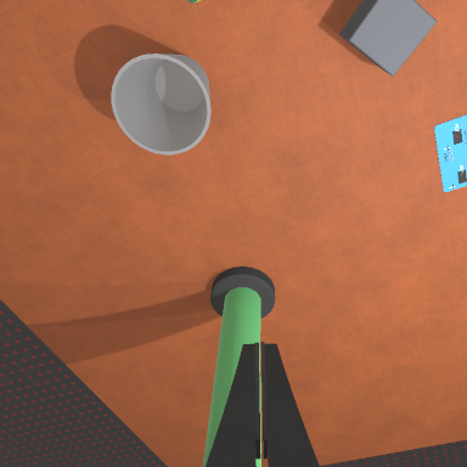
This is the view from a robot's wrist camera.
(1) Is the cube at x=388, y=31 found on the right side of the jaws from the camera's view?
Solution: Yes.
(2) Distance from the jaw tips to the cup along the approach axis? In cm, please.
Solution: Approximately 32.6 centimetres.
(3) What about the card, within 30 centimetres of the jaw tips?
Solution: No.
